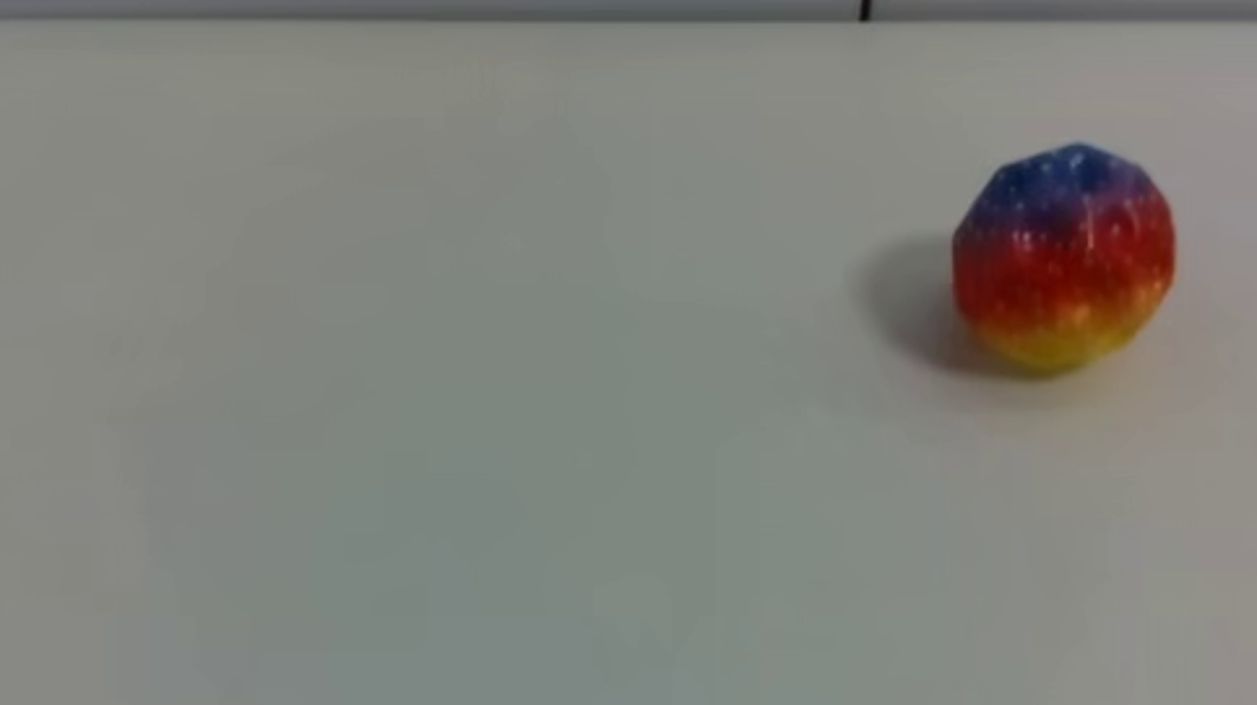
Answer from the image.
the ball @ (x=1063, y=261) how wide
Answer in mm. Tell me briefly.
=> Roughly 68 millimeters.
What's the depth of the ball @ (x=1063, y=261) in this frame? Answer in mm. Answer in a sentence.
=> Its depth is about 514 millimeters.
